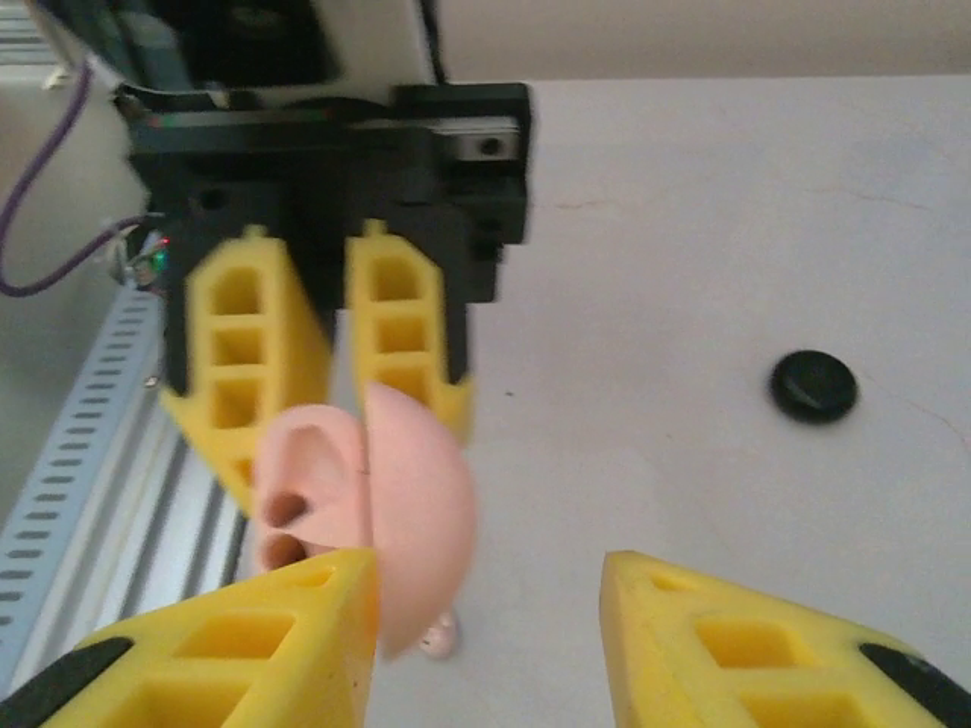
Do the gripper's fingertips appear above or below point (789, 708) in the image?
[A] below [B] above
B
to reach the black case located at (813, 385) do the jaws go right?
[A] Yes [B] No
A
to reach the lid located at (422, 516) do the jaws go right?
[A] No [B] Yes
A
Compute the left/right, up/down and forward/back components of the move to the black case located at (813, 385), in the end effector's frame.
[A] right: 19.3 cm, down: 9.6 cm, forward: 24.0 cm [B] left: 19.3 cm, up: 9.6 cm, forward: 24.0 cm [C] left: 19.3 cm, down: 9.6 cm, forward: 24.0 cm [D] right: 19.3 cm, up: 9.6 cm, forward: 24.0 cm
A
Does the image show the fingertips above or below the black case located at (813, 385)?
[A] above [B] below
B
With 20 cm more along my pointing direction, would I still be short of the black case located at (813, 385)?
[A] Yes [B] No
A
